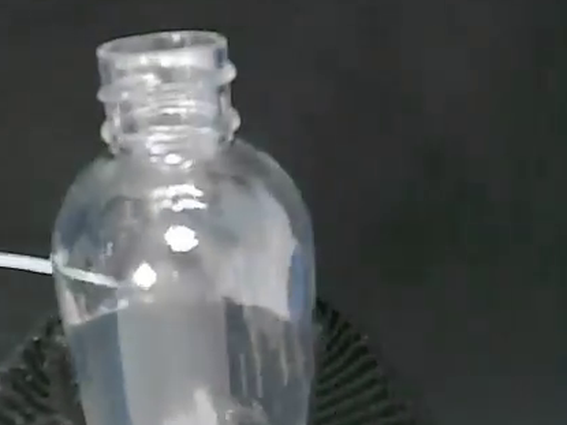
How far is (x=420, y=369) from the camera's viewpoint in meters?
0.244

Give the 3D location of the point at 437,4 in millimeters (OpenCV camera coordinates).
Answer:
(47, -64, 200)

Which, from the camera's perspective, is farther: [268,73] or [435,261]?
[435,261]

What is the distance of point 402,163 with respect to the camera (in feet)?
0.701

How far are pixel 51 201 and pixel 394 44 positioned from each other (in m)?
0.117

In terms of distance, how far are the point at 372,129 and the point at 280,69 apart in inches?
1.45

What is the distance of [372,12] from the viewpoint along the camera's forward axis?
19.5 cm

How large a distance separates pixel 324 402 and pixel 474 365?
0.165 m

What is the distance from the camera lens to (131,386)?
10.9 centimetres

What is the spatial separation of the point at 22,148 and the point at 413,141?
0.125 metres

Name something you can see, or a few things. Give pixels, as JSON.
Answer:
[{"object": "uncapped bottle", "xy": [178, 232]}]

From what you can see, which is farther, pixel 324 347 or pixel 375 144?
pixel 375 144

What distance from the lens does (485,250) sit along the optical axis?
23.3 centimetres

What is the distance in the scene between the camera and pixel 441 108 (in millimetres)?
211

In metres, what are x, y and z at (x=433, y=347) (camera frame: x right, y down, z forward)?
(0.057, 0.052, 0.242)

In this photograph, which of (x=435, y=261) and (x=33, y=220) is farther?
(x=435, y=261)

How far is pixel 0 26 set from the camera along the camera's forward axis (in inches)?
6.65

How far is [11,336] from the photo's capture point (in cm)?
19.7
